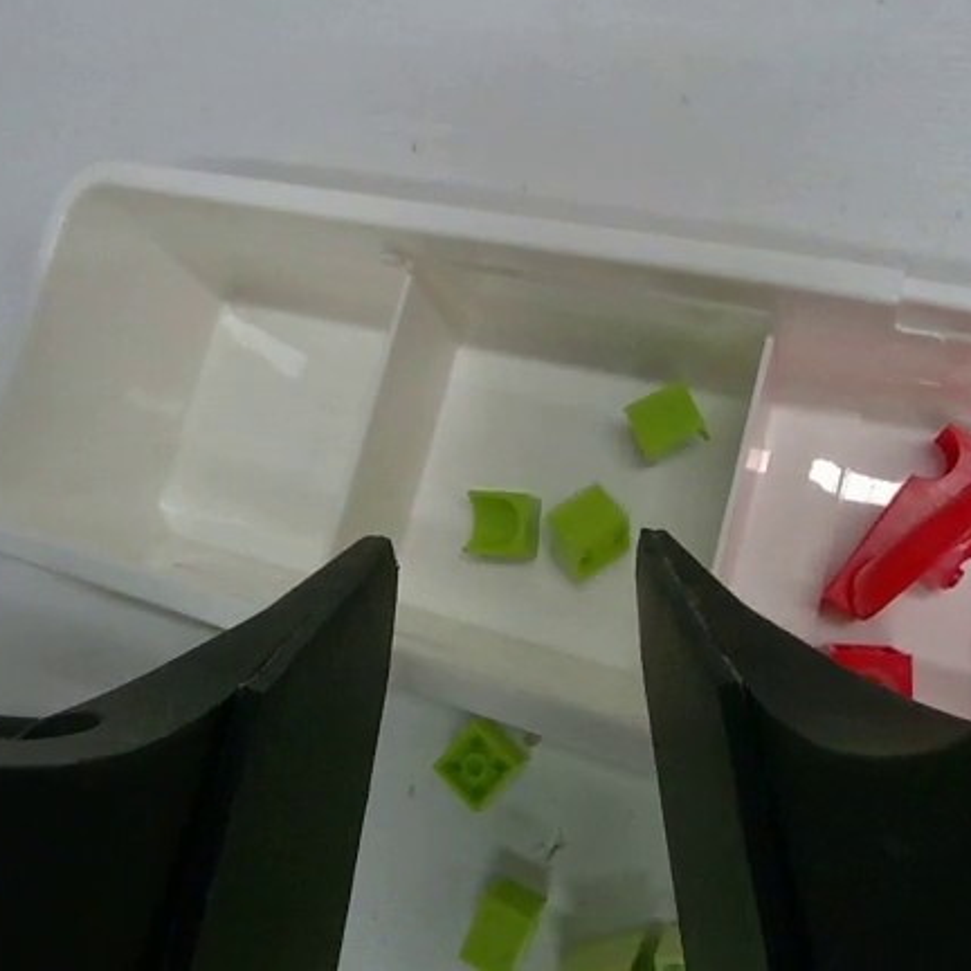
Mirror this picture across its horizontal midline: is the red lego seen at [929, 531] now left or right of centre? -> right
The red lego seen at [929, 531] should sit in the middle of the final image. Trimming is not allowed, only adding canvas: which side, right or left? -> right
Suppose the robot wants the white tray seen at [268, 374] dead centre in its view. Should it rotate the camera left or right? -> left
